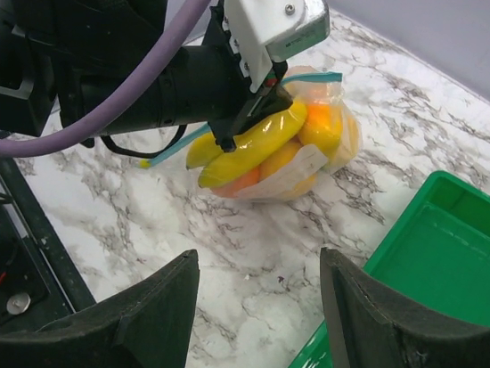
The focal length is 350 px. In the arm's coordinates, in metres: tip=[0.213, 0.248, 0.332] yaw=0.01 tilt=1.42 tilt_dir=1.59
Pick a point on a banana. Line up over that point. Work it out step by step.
Banana: at (205, 151)
Where the gripper would land: (275, 366)
Offset right in the picture: about -0.073 m
Offset up in the picture: about 0.200 m
Picture right, in the arm's axes = (cos(yaw), sin(yaw)) = (cos(0.01), sin(0.01)) = (1.000, 0.010)
Picture up, in the arm's axes = (-sin(yaw), cos(yaw)) = (-0.010, 1.000)
Move = offset right * picture right + offset up * picture up = -0.073 * (1.000, 0.010) + 0.200 * (-0.010, 1.000) = (-0.075, 0.199) m
New position = tip + move = (0.213, 0.248) + (-0.075, 0.199) = (0.138, 0.447) m
Distance to move = sqrt((-0.075)^2 + 0.199^2) = 0.213 m
Lined up before the move (within 0.02 m)? 0.213 >= 0.02, so no
